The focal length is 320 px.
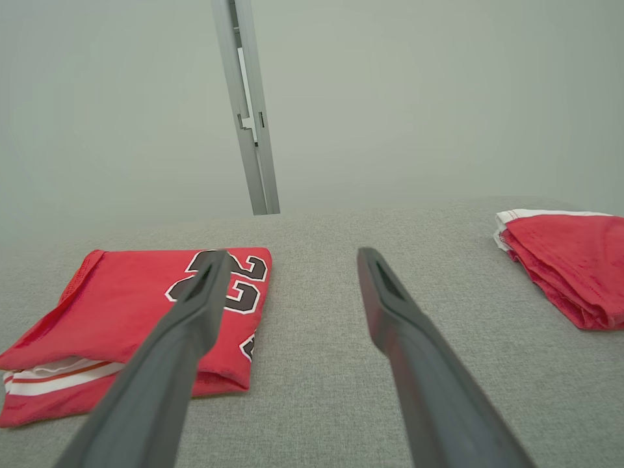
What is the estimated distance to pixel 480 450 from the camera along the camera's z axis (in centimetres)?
5.5

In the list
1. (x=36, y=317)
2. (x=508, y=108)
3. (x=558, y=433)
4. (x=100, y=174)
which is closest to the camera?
(x=558, y=433)

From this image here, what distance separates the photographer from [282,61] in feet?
2.290

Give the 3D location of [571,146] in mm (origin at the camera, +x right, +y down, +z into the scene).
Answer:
(595, -201, 773)

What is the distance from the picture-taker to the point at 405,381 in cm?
7.3

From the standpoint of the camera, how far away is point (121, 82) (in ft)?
2.372

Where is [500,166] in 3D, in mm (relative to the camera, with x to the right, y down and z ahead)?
(446, -161, 795)

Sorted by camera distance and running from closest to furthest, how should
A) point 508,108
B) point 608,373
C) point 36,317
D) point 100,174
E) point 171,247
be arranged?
point 608,373 → point 36,317 → point 171,247 → point 508,108 → point 100,174

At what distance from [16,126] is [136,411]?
3.594 ft

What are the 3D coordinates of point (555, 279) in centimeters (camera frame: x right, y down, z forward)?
(21.5, 4.1, 29.9)

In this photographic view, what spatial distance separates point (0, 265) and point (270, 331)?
1.612ft

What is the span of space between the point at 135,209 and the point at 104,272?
63.3 centimetres

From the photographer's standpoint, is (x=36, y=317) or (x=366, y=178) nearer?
(x=36, y=317)

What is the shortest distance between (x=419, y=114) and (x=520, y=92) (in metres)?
0.215

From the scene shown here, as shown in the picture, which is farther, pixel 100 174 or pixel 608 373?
pixel 100 174

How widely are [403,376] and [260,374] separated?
197 mm

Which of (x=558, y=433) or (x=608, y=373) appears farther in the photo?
(x=608, y=373)

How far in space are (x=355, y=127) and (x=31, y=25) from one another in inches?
31.52

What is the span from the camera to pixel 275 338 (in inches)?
10.81

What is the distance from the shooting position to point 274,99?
2.405 ft

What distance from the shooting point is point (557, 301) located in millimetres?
293

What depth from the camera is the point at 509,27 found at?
2.191ft

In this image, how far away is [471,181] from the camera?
81.4cm
